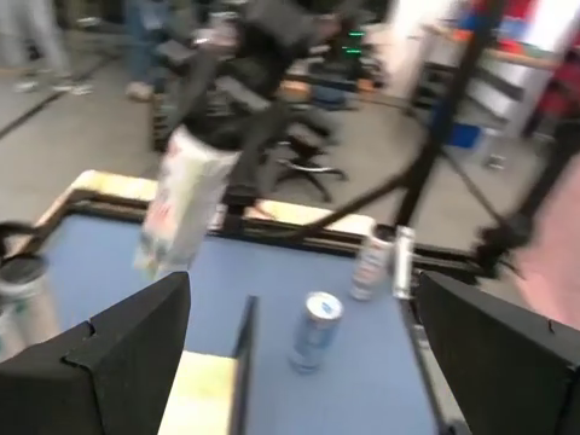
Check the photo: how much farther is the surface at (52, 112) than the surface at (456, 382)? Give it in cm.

256 centimetres

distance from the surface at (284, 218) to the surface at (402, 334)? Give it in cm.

37 centimetres

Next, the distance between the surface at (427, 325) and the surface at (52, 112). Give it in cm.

316 centimetres

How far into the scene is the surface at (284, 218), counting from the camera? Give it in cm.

94 centimetres

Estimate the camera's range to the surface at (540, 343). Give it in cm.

7 centimetres

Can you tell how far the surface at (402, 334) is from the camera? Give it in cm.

76 centimetres

